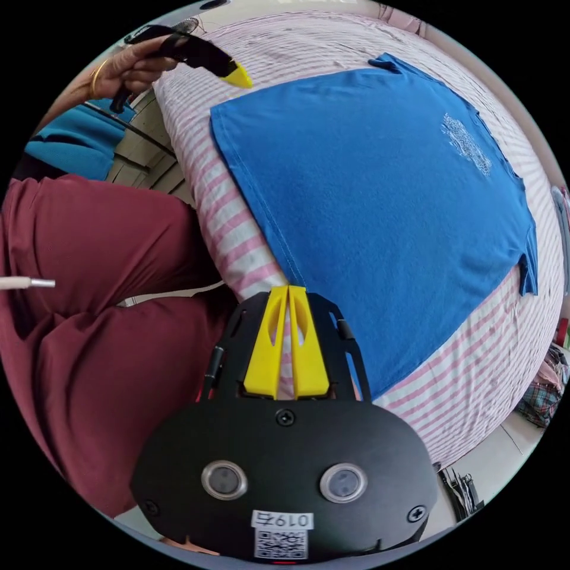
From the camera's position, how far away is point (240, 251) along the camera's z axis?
0.213m

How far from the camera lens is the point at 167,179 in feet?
2.925

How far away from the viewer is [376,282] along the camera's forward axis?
18.7 centimetres

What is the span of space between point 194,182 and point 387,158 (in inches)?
12.22

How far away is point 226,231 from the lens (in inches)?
8.46

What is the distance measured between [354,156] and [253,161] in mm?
144

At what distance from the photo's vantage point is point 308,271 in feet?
0.656

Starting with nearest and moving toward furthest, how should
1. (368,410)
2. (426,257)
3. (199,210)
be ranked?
(368,410)
(426,257)
(199,210)

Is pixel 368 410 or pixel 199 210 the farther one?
pixel 199 210

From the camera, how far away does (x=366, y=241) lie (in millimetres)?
185

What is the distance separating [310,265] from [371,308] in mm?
94

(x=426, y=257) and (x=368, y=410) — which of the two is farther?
(x=426, y=257)

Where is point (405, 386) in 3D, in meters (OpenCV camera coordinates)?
(0.187, 0.152, 0.192)

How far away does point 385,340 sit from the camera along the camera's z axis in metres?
0.191

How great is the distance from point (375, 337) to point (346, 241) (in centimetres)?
12.9

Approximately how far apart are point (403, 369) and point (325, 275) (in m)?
0.181

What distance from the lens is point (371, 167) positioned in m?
0.173

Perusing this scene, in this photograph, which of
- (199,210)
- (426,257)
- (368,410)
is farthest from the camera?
(199,210)

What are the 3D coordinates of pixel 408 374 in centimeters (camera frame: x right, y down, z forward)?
(18.2, 12.9, 18.7)

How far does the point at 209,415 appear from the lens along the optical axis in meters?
0.043

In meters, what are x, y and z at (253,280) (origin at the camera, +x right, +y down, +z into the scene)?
(-0.041, -0.010, 0.207)

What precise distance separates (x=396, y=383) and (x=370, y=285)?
15.6 cm
